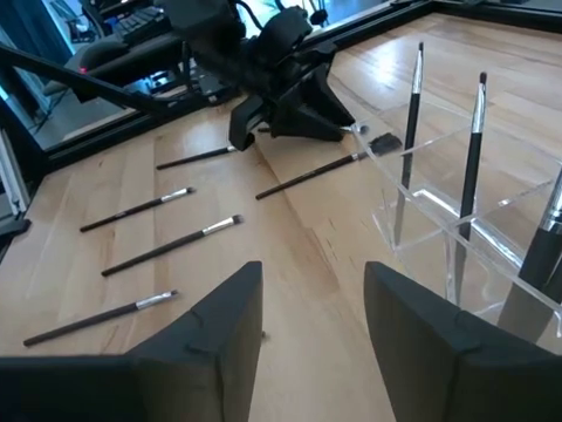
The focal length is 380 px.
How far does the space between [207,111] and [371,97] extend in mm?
271

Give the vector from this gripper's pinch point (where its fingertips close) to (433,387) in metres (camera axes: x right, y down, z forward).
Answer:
(0.018, 0.013, -0.041)

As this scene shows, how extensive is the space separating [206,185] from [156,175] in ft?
0.329

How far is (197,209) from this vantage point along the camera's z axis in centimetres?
40.0

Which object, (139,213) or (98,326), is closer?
(98,326)

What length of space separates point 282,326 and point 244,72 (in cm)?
29.6

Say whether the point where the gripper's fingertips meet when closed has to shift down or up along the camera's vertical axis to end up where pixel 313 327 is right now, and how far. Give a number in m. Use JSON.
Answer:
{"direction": "down", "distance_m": 0.057}

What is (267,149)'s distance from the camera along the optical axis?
456 millimetres

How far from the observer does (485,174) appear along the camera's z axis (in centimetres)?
31.0

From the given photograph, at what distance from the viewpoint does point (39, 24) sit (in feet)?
14.253

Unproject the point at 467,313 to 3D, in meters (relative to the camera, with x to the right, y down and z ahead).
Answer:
(0.037, 0.020, 0.074)

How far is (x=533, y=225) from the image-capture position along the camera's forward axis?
257 millimetres

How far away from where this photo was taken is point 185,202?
418 mm

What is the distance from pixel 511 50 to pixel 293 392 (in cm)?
47.6

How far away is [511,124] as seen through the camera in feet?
1.150

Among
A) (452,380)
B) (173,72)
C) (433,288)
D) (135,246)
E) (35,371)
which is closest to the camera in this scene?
(35,371)

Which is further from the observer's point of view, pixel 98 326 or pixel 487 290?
pixel 98 326

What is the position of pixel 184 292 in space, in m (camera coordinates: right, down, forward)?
(-0.079, 0.066, 0.308)

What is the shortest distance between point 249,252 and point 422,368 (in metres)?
0.256

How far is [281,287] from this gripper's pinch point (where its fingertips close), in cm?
17.7

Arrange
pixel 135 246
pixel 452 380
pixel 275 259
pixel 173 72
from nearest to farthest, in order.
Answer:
1. pixel 452 380
2. pixel 275 259
3. pixel 135 246
4. pixel 173 72

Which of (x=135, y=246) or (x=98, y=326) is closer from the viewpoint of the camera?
(x=98, y=326)

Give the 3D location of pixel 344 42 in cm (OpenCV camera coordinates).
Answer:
(11.0, -29.0, 65.6)

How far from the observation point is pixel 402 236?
285 mm

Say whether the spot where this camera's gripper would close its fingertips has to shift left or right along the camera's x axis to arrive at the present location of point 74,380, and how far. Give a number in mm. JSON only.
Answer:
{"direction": "left", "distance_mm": 29}

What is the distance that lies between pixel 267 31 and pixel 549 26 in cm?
35.8

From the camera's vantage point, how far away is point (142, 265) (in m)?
0.353
